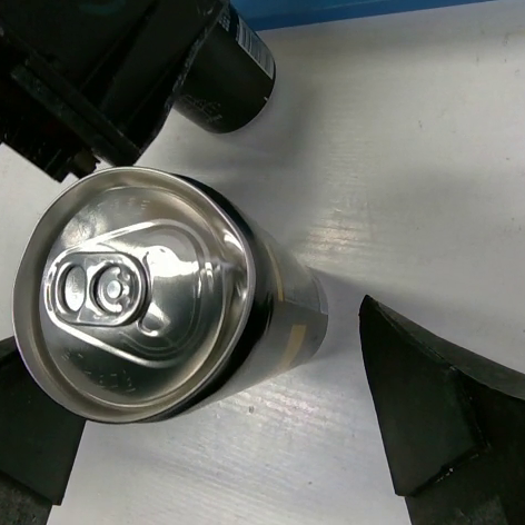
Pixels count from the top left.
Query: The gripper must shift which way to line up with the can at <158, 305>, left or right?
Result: left
